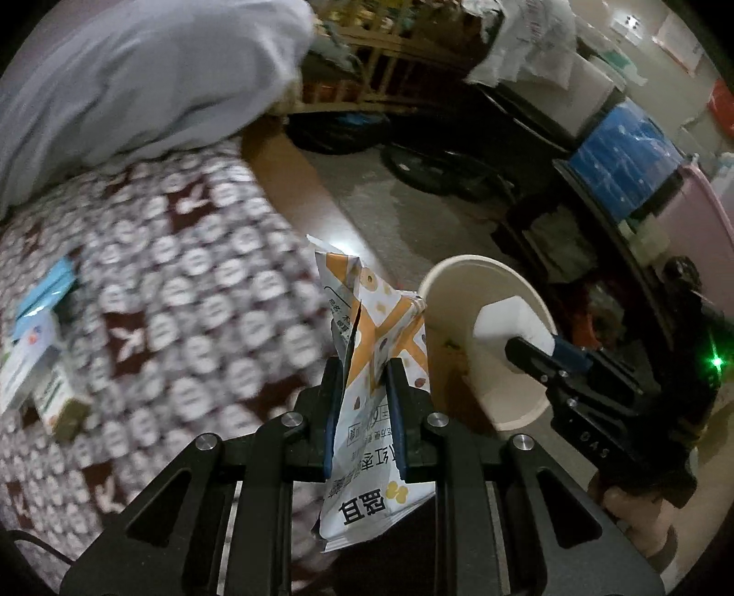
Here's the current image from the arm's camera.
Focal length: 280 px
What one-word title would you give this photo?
Tidying
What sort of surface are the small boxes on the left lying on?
They are lying on a patterned fabric cover in brown and white.
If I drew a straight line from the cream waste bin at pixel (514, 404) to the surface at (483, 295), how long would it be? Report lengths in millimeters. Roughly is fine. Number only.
203
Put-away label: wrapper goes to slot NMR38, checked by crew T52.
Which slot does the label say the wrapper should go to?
Slot NMR38
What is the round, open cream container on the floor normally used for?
Holding rubbish
